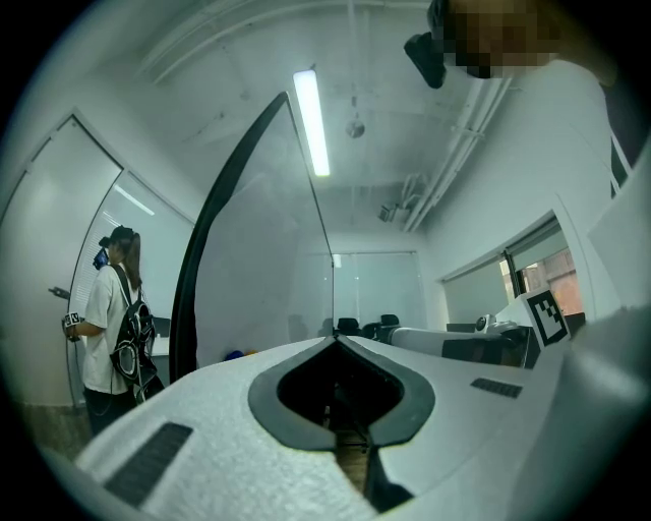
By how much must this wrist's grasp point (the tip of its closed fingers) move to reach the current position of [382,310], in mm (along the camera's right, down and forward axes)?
(883, 792, 2366)

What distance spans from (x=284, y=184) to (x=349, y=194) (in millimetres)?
3141

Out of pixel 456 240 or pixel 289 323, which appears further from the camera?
pixel 456 240

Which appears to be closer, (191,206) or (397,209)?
(191,206)

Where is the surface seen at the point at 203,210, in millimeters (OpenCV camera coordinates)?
(-121, -49, 120)

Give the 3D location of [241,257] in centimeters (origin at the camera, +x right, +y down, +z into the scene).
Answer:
(-10.4, -0.4, 16.7)

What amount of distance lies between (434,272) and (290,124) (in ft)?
10.32

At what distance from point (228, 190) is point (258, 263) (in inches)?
4.02

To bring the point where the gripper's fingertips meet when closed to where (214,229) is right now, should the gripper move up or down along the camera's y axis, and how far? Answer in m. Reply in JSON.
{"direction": "up", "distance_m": 0.083}

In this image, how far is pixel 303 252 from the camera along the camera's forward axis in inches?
17.49

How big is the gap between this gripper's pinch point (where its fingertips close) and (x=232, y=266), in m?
0.13

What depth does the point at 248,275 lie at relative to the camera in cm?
18.0

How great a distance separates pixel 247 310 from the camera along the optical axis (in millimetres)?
174

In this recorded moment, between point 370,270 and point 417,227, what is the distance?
1.43 meters

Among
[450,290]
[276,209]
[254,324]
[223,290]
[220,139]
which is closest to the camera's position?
[223,290]

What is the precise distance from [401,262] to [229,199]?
2985 mm

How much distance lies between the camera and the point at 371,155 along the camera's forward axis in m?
2.20

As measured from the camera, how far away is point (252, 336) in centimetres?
17.9

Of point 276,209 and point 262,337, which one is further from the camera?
point 276,209

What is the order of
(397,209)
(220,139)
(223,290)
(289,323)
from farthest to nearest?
(397,209)
(220,139)
(289,323)
(223,290)

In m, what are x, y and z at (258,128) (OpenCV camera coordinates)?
(-0.112, -0.209, 0.186)

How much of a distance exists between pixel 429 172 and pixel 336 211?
1.95 metres

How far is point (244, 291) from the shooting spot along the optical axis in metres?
0.17

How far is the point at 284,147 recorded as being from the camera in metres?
0.29

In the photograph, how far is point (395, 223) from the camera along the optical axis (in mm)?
3055

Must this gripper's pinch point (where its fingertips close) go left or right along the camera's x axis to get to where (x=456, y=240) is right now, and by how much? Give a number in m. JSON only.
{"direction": "right", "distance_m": 1.947}

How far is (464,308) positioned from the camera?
1.91m
